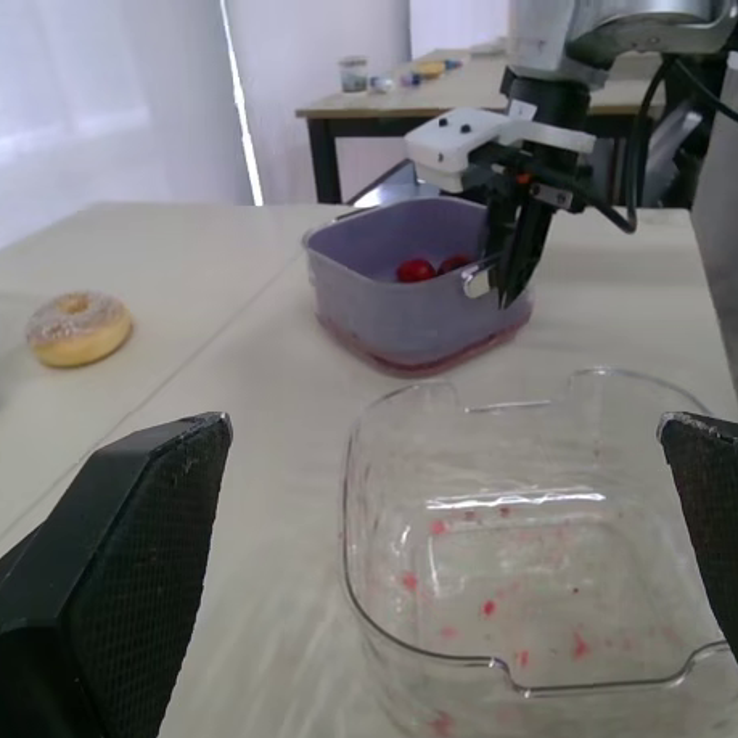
The width across the sprinkled doughnut at x=77, y=328 works out to 0.08 meters.
